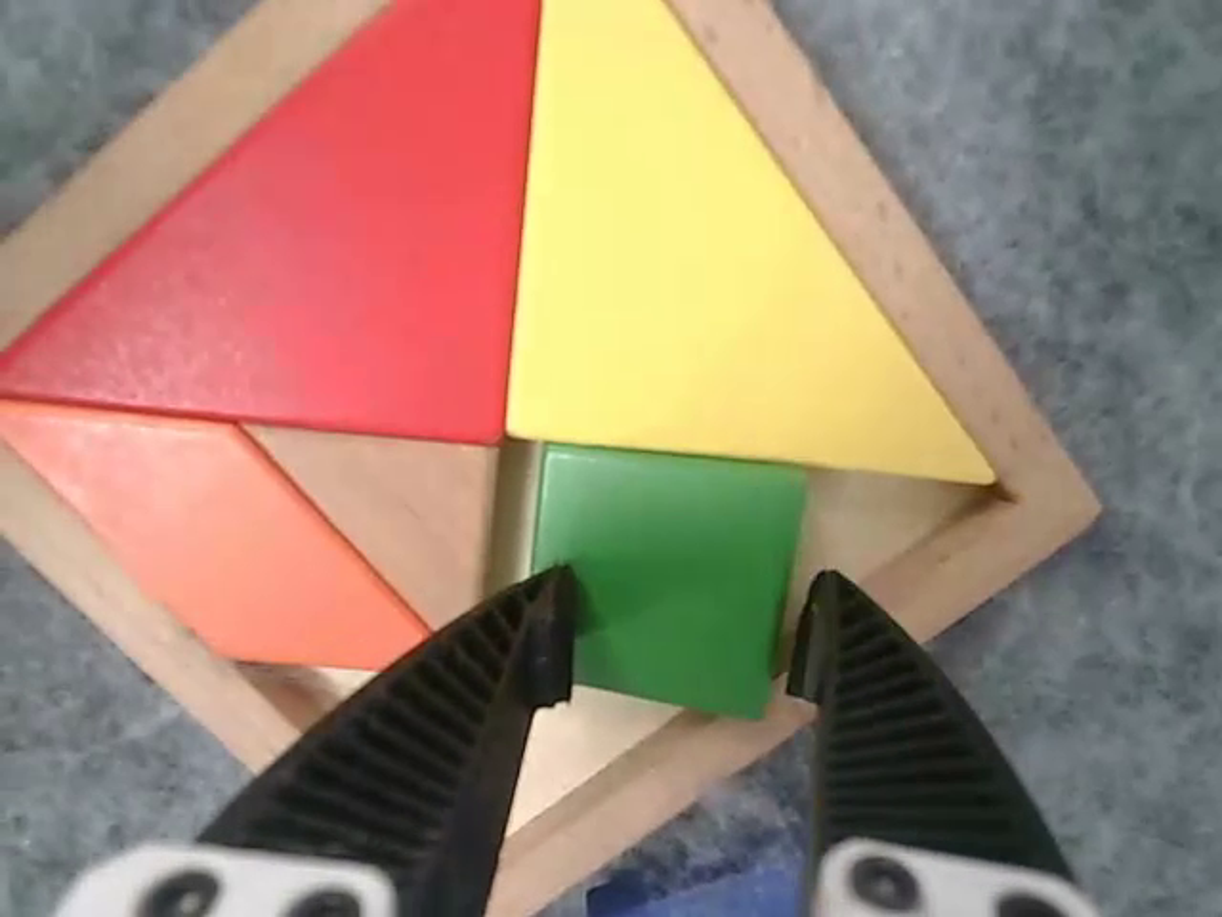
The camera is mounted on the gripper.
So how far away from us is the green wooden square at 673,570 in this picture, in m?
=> Around 0.121 m
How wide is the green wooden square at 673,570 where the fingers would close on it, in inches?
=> Around 1.4 in
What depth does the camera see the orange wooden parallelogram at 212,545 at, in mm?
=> Around 122 mm
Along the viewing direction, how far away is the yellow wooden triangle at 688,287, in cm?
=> Around 11.4 cm
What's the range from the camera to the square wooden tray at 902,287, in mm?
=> Around 116 mm
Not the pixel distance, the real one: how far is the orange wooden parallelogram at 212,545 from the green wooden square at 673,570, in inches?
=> Around 2.5 in
